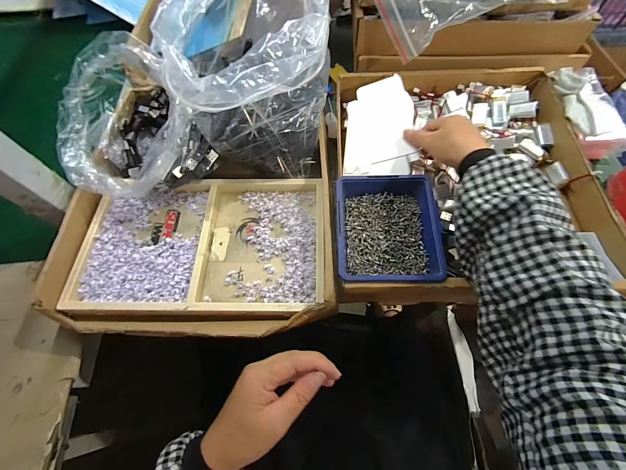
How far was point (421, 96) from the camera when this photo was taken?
49.6 cm

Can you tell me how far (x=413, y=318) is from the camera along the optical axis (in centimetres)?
85.2

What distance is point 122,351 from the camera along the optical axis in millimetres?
590

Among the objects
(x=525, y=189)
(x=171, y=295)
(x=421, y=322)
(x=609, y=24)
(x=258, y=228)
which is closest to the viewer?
(x=525, y=189)

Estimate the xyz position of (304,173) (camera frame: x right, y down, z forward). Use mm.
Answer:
(-13, -93, 432)

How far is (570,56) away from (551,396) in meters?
0.550

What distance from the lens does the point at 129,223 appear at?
0.416 metres

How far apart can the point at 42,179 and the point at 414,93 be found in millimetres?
555

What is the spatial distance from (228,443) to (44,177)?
0.373 metres

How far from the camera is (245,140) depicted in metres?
0.385

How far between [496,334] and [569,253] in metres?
0.094

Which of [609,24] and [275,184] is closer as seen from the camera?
[275,184]

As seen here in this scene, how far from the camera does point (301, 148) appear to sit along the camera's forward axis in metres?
0.410

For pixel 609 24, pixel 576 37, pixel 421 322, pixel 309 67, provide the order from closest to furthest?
pixel 309 67 → pixel 576 37 → pixel 421 322 → pixel 609 24

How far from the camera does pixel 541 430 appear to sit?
201 mm

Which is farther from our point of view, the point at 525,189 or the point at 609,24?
the point at 609,24

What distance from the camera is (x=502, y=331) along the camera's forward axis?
0.876ft

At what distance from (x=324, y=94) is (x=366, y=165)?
0.383 ft

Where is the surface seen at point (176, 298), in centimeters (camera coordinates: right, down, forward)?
(-17.4, 8.2, 36.4)

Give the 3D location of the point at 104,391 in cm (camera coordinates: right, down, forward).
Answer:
(-40.1, 30.1, 54.9)

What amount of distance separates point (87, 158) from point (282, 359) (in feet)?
1.265

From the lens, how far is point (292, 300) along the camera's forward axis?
360mm

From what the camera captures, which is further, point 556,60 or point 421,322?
point 421,322
